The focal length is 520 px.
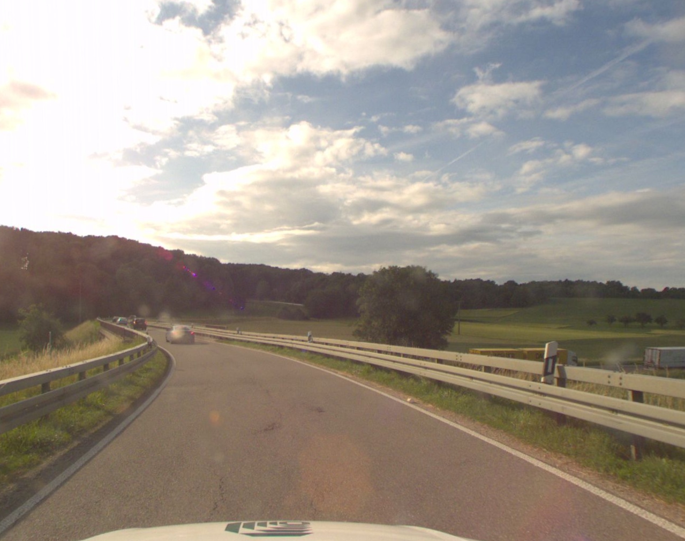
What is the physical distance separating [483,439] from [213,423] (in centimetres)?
402

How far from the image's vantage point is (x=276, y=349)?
27.7 meters

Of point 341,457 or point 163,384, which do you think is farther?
point 163,384

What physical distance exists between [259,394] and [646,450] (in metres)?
7.47

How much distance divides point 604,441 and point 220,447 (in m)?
4.39

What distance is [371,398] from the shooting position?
10367 mm

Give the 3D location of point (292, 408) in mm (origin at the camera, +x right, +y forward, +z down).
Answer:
(-941, 9276, 2492)

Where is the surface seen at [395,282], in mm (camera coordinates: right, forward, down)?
(5256, 57010, 1333)

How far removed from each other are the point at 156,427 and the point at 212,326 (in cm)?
4231

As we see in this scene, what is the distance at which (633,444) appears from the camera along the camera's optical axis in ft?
18.8

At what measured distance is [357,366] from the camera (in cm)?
1555

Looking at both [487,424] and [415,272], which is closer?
[487,424]

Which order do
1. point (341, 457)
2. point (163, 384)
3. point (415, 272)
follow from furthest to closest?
1. point (415, 272)
2. point (163, 384)
3. point (341, 457)

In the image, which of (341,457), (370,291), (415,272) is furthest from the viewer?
(370,291)

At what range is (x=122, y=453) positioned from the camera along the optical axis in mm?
6048

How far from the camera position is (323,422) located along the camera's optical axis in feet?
26.0

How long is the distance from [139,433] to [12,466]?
7.01 feet

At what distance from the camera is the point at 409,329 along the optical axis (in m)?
53.1

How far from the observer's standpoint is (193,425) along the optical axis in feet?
25.3

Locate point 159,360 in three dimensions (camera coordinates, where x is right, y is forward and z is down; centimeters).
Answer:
(-816, 2190, 392)

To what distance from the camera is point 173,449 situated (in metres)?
6.20

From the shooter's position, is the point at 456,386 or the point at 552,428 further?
the point at 456,386

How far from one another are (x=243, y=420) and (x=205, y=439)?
1419mm
